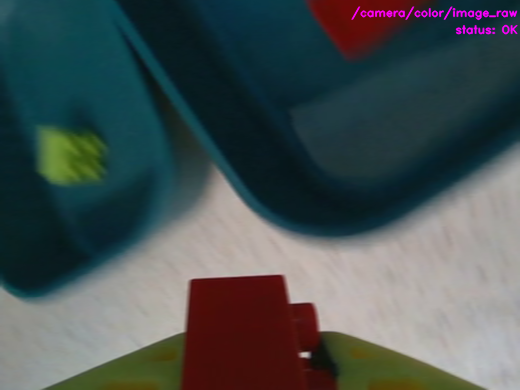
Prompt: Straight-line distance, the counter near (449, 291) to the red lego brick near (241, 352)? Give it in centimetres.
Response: approximately 17.2 centimetres

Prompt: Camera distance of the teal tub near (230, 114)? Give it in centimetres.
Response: approximately 22.0 centimetres

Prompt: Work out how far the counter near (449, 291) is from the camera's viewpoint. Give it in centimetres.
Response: approximately 21.4 centimetres

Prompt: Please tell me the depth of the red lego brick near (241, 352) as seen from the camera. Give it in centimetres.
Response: approximately 7.4 centimetres

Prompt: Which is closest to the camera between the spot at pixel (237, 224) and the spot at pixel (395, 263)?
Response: the spot at pixel (395, 263)

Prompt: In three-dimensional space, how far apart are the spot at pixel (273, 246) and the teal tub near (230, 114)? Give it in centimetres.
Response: approximately 8.2 centimetres

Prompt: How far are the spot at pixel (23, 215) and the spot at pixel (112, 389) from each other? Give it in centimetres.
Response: approximately 26.6 centimetres

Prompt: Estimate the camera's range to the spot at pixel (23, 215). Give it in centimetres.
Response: approximately 29.5 centimetres

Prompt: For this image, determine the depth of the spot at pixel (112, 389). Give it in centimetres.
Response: approximately 6.9 centimetres

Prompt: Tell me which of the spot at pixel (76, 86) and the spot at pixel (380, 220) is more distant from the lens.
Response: the spot at pixel (76, 86)

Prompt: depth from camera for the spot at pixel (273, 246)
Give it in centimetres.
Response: approximately 25.3 centimetres

